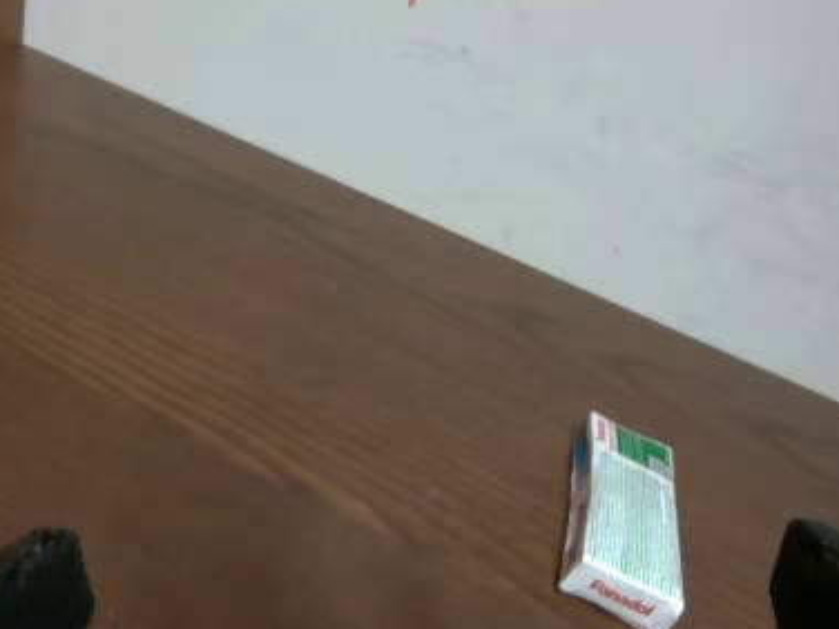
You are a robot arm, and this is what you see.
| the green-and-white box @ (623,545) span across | 52 mm |
